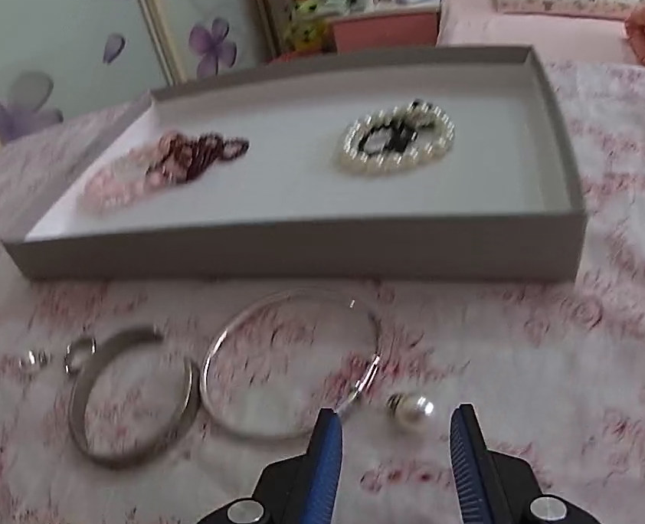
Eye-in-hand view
1. Give the 3D distance separating the point at x=357, y=340 and the point at x=502, y=342. [inches] Answer in a sentence.
That's roughly 2.1 inches.
2. What's the depth of the pearl earring near x=414, y=409 in this frame in inches? Tell me briefly.
5.6 inches, roughly.
3. So which is further, the grey tray near x=289, y=257 or the point at x=40, y=161? Answer in a sentence.
The farther one is the point at x=40, y=161.
4. Estimate depth: the point at x=357, y=340. [inches] Tell me briefly.
7.0 inches from the camera.
5. Please tell me the depth of the point at x=194, y=392 as seen from the camera. [inches] Tell me briefly.
7.0 inches from the camera.
